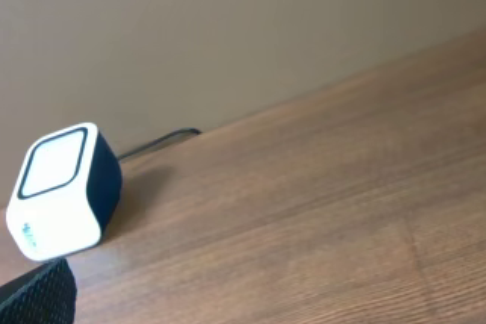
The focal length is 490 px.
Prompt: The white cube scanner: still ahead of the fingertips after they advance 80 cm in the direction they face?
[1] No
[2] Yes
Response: [1] No

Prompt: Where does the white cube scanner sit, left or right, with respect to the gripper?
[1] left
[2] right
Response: [1] left

